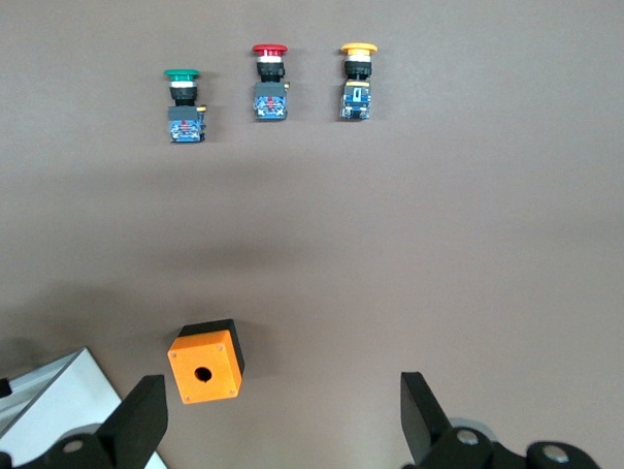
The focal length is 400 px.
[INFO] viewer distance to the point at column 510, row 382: 56.8 cm.
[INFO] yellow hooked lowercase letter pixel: Not visible.
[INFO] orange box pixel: column 205, row 361
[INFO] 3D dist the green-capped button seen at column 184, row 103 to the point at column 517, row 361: 55.0 cm.
